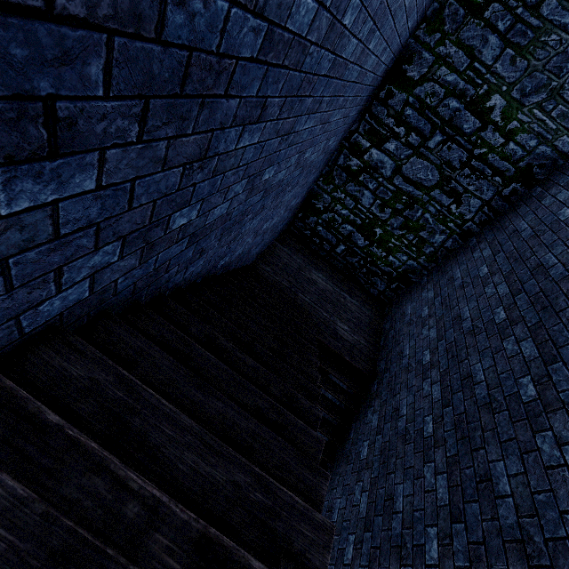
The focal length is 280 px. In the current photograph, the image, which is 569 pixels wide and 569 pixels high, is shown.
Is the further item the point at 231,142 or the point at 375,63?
the point at 375,63

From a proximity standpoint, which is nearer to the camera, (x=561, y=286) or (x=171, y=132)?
(x=171, y=132)

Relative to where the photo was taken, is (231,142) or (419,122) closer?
(231,142)

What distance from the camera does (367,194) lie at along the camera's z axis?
750cm

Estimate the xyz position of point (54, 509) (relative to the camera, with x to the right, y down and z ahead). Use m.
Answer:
(-0.69, 0.68, 0.86)

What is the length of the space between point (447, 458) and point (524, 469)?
3.19 feet

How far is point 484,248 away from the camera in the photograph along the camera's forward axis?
6.24m

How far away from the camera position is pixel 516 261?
509 centimetres

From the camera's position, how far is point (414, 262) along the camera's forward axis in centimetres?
798

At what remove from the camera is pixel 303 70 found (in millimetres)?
2213

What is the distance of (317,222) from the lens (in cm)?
843

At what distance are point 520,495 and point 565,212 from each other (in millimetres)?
4550

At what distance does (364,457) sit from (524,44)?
807cm

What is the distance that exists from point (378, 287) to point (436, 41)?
19.1 ft

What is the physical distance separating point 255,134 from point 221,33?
100 centimetres

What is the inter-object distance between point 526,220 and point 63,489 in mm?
7496

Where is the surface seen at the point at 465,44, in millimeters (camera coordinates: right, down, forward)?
(3458, -4596, 5438)

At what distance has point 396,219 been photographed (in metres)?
7.55

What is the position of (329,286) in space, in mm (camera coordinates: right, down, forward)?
(1283, 64, 8133)

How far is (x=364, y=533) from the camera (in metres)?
4.10

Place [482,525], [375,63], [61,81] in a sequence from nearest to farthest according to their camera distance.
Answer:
[61,81]
[482,525]
[375,63]

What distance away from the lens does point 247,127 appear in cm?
201

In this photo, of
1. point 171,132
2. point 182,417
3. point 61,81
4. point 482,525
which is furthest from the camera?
point 482,525
